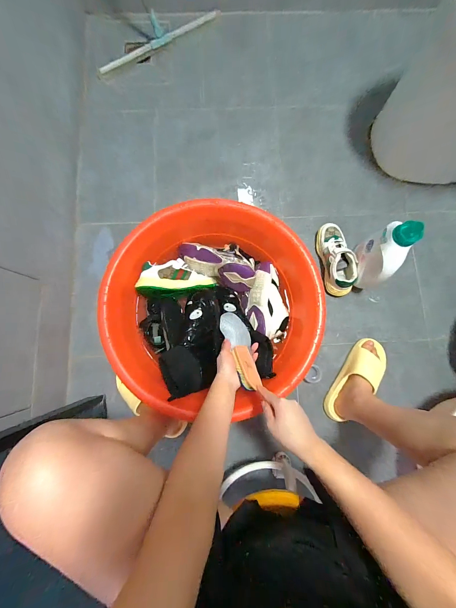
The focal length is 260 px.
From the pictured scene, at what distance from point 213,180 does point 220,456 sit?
780mm

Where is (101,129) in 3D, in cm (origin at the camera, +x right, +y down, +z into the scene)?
(-39.1, -54.1, 78.9)

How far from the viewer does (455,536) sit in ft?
1.12

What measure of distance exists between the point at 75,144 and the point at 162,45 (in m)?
0.47

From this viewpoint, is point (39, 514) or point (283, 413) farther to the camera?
point (283, 413)

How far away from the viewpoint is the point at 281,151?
0.84m

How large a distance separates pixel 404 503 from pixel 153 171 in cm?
98.5

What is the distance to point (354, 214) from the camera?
0.83 meters

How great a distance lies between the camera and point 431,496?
0.37 meters

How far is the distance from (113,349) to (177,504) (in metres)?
0.35

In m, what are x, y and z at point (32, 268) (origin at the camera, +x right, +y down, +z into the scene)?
(-0.470, -0.085, 0.615)

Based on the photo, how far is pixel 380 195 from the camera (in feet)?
2.71

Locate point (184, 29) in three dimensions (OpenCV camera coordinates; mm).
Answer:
(-149, -930, 864)

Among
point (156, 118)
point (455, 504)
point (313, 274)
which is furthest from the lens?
point (156, 118)

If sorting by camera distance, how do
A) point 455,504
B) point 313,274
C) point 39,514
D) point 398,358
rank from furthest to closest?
point 398,358 > point 313,274 > point 455,504 > point 39,514

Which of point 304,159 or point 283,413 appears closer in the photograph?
point 283,413

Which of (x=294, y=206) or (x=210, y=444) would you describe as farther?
(x=294, y=206)

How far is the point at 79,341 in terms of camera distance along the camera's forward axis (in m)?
0.74

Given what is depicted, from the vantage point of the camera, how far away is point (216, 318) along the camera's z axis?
25.59 inches

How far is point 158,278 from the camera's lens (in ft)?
2.08

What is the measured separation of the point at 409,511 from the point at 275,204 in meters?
0.78

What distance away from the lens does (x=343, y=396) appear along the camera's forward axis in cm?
68.6

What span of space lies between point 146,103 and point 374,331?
101.3cm
